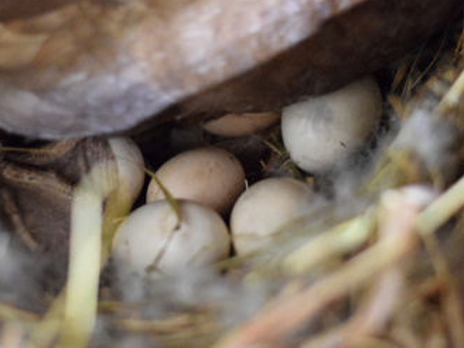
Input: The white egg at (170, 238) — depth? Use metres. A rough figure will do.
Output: 0.46 metres
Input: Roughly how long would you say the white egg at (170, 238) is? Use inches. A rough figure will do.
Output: 2 inches
